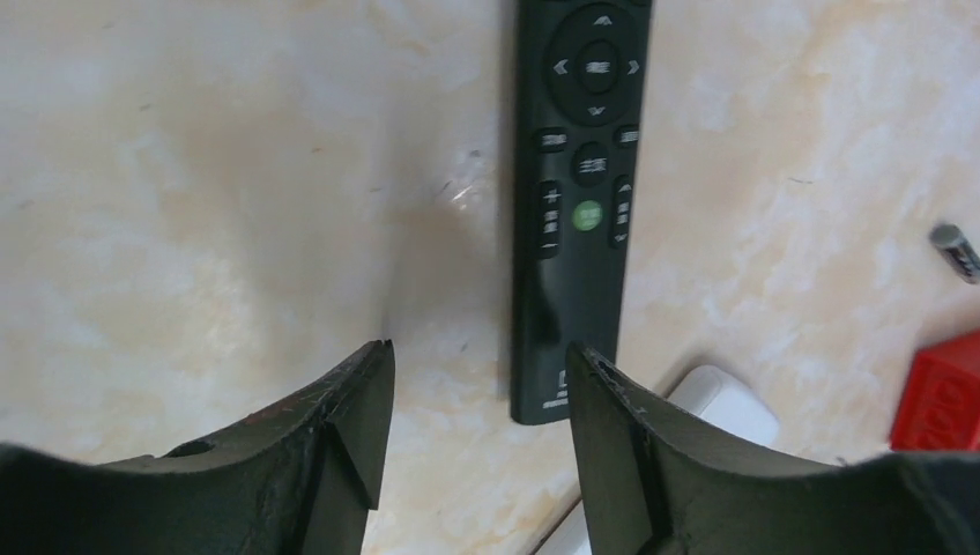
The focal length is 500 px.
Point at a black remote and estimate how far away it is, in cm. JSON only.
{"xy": [580, 35], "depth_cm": 12.8}
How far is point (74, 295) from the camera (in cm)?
12.2
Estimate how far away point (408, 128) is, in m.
0.13
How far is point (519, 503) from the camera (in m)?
0.20
